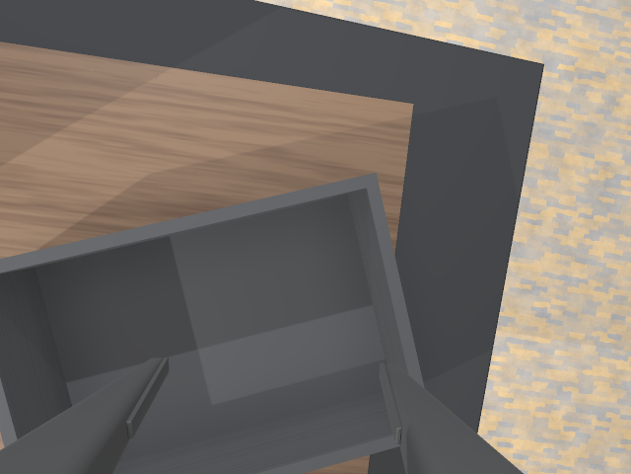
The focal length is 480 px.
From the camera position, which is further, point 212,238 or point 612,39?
point 612,39

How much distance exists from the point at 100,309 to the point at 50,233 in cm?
5.8

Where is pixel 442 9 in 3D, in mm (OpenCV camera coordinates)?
(335, -600, 1257)

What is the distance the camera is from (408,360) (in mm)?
264

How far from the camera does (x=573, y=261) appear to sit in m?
1.31

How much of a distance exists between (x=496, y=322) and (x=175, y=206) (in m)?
0.24

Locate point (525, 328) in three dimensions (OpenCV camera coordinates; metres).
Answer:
(0.579, 0.251, 1.309)

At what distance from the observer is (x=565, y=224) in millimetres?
1310

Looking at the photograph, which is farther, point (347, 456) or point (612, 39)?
point (612, 39)

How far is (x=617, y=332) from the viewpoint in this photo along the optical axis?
133.5cm

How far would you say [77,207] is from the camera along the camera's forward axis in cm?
30.9

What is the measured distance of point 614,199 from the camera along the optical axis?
1.32m

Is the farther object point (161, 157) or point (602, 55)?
point (602, 55)

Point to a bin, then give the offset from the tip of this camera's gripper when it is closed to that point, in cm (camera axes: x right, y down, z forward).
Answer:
(228, 330), offset (-4.5, 2.1, 16.7)

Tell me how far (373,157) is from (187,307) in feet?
0.53

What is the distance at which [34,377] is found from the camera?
0.27m

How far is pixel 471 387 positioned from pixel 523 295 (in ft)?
3.51

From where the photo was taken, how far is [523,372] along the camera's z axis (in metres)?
1.31
